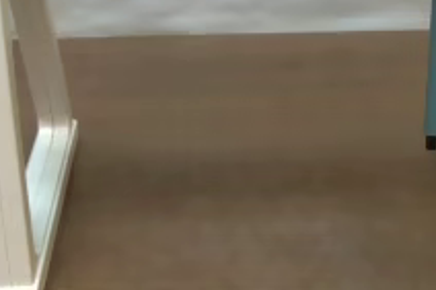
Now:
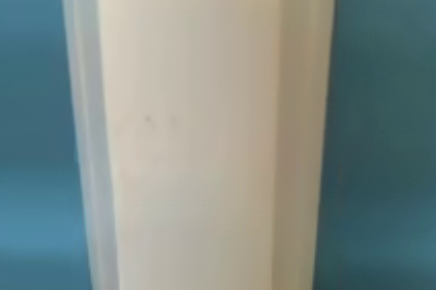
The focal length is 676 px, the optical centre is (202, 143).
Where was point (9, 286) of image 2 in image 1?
out of view
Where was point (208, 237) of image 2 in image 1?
out of view
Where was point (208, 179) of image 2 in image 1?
out of view
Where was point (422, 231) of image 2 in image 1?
out of view
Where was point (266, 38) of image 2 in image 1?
out of view
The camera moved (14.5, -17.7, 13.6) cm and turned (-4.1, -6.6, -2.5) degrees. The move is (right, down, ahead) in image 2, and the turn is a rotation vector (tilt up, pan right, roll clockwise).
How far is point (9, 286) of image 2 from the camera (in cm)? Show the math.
Same point in image 1: out of view, so can't triangulate
Depth ≈ 11.9 cm
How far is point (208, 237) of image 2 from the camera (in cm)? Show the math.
Same point in image 1: out of view, so can't triangulate
Depth ≈ 6.5 cm
